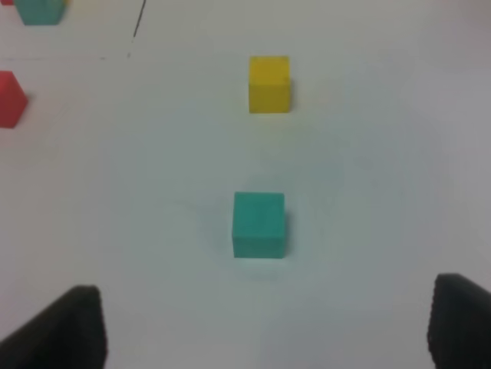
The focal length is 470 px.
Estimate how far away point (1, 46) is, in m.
0.54
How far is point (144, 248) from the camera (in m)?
0.39
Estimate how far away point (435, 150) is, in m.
0.44
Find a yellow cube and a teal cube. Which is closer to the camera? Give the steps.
Yellow cube: at (270, 83), depth: about 44.6 cm
Teal cube: at (259, 224), depth: about 35.9 cm
Comparison: 35.9 < 44.6
Answer: teal cube
